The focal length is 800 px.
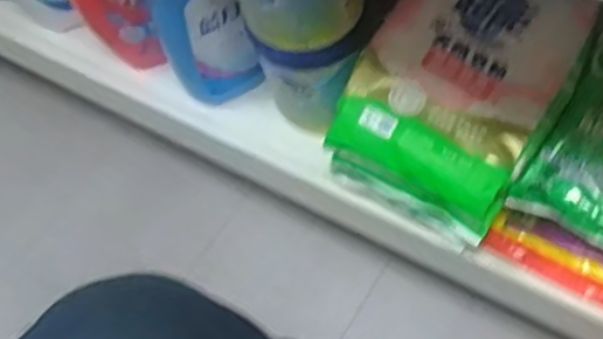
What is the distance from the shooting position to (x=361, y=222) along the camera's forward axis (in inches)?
35.14

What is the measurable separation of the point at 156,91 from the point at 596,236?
0.524m

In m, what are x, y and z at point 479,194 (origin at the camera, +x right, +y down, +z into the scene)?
(0.145, 0.021, 0.638)

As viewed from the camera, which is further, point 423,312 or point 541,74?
point 423,312

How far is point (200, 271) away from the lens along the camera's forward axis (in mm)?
1000

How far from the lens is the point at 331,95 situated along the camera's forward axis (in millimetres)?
749

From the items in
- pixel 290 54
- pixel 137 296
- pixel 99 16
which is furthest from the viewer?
pixel 99 16

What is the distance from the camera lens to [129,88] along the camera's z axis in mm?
982

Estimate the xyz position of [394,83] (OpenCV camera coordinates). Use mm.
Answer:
(81, -75, 690)

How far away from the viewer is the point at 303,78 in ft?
2.425

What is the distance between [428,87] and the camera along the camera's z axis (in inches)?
27.00

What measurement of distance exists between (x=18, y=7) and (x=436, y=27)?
1.812 feet

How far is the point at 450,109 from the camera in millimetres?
674

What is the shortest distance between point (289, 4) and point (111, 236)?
532mm

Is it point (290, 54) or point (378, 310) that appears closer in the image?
point (290, 54)

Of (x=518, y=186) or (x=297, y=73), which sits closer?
(x=518, y=186)

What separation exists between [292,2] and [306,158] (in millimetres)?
257

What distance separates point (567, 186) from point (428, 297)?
29.6 centimetres

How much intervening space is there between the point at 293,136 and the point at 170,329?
18.33 inches

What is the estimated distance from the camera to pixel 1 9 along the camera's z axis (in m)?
1.024

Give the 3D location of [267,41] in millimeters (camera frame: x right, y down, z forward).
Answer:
(-30, -113, 706)

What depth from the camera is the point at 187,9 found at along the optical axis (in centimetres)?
74.4

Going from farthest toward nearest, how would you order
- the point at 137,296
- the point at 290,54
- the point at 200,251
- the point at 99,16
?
1. the point at 200,251
2. the point at 99,16
3. the point at 290,54
4. the point at 137,296
